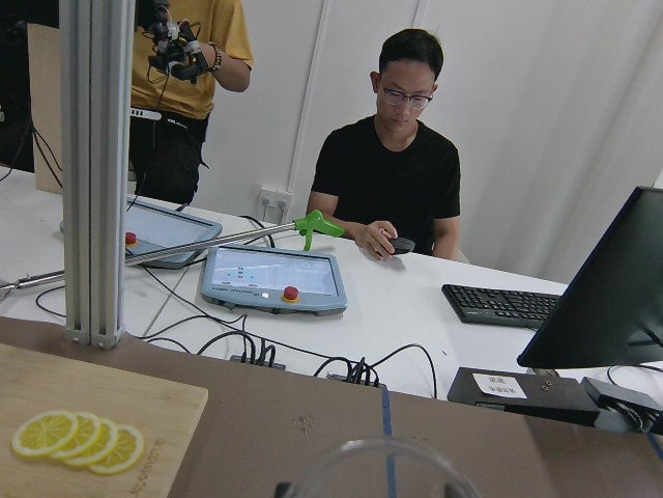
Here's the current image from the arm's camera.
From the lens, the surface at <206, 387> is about 0.6 metres away.
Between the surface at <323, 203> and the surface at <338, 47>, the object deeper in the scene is the surface at <338, 47>.
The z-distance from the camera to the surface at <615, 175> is 2.0 metres.
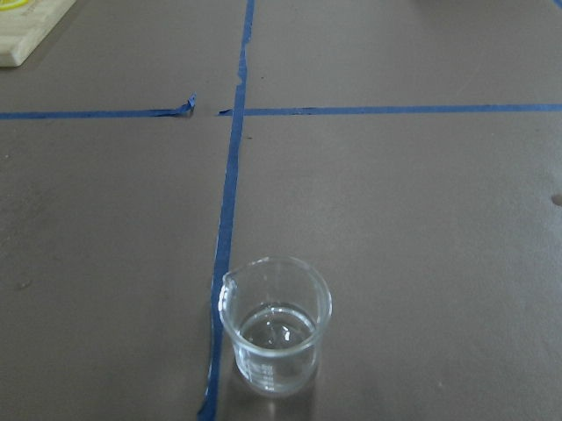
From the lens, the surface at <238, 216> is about 0.3 metres away.
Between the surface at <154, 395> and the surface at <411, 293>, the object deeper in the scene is the surface at <411, 293>.
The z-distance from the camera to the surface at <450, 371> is 0.2 metres.
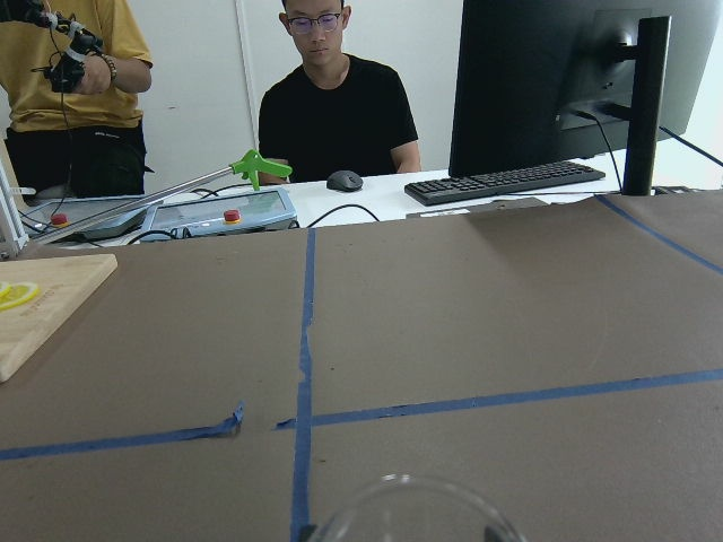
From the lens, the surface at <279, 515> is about 0.3 metres away.
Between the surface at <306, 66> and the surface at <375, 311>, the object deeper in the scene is the surface at <306, 66>.
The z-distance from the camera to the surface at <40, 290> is 0.5 metres.
